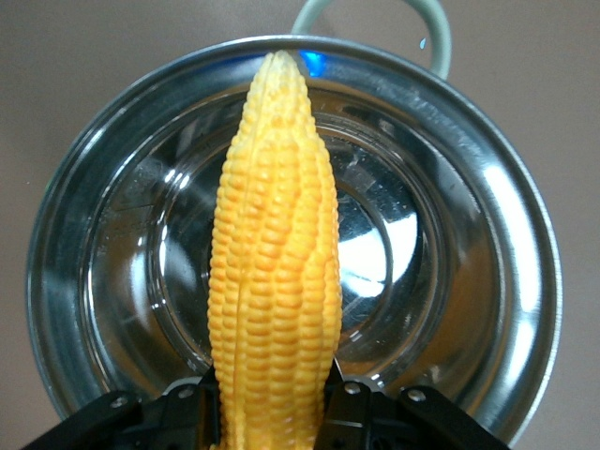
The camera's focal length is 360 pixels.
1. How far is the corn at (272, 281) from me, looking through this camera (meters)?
roughly 0.110 meters
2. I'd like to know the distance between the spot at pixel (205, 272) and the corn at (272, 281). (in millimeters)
roughly 150 millimeters
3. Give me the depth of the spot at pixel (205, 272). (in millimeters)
roughly 248 millimeters
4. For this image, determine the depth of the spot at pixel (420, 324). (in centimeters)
roughly 24.3 centimeters
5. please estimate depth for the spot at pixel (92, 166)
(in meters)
roughly 0.163 meters
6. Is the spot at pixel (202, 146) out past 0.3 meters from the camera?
no
